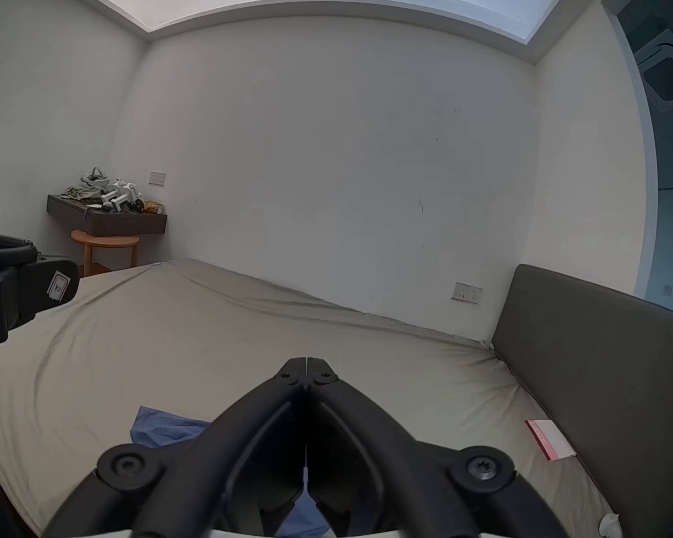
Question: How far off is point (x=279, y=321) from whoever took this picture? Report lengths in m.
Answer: about 1.05 meters

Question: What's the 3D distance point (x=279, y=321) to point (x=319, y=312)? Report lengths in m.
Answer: about 0.26 meters

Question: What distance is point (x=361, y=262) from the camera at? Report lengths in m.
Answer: about 1.41 meters

